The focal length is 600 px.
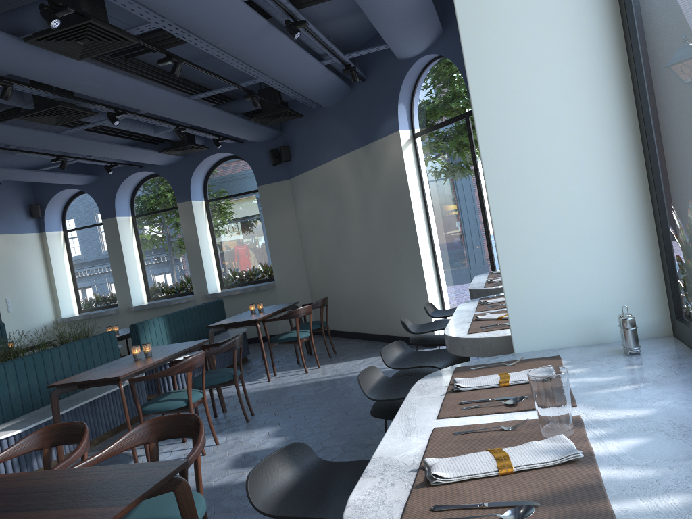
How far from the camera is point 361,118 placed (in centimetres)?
791

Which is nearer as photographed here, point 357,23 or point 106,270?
point 357,23

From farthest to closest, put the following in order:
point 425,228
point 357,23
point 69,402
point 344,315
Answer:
point 344,315
point 425,228
point 357,23
point 69,402

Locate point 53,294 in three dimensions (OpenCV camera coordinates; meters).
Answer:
(-5.67, 0.69, 11.61)

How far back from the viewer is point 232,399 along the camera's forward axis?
649 cm

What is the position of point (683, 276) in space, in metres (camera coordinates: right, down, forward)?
(0.95, 0.05, 1.69)

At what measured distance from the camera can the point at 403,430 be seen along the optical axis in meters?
1.40

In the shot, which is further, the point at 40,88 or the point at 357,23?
the point at 357,23

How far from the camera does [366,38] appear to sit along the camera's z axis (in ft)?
24.3

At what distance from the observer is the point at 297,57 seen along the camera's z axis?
6140 mm

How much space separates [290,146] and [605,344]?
847 cm

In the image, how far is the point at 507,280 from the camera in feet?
6.44

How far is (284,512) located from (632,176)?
143 cm

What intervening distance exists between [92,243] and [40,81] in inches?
270

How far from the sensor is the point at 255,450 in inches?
182

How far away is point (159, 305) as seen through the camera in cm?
1065

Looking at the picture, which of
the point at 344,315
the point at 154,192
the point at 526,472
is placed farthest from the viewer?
the point at 154,192

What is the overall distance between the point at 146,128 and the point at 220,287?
3450mm

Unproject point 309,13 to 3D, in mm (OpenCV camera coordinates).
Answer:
(-381, -2592, 6323)

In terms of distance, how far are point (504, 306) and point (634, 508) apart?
84.8 inches

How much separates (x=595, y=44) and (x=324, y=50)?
4813 mm

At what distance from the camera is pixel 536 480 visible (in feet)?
3.33

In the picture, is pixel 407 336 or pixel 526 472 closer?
pixel 526 472
